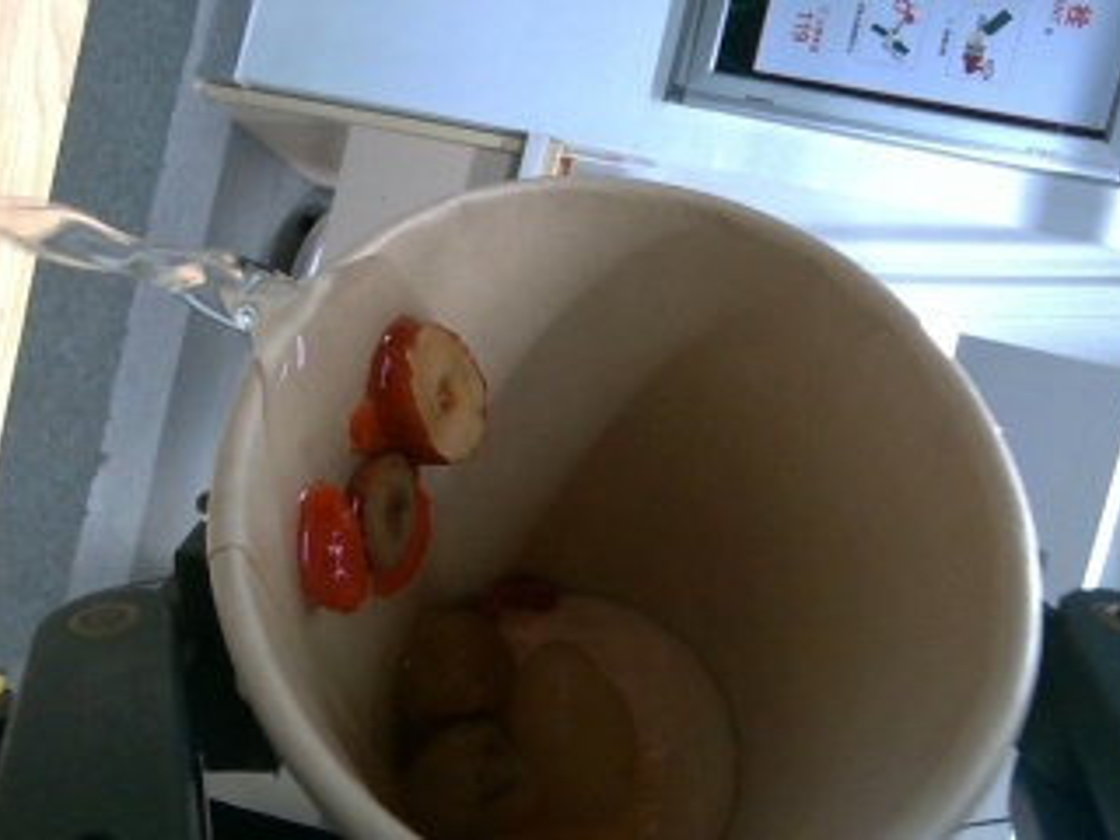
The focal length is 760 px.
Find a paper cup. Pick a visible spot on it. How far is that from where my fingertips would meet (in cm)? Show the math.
Where the fingertips would meet: at (565, 464), depth ≈ 11.2 cm
Paper cup: at (740, 470), depth ≈ 11.9 cm
Ahead = object depth - fingertip depth = 11.9 - 11.2 = 0.7 cm
Right of the fingertips ≈ 2.8 cm
Down from the fingertips ≈ 0.1 cm
Distance = sqrt(ahead^2 + right^2 + down^2) = sqrt(0.7^2 + 2.8^2 + 0.1^2) = 2.9 cm
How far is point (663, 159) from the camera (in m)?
1.381
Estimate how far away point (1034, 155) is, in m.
1.264
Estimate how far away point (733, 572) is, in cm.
12.8
